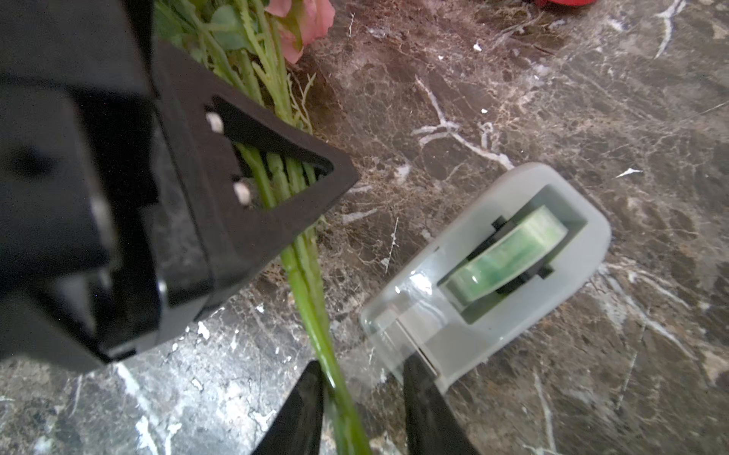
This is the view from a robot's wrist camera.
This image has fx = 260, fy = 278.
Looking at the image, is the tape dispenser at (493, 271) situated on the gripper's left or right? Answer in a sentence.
I'm going with right.
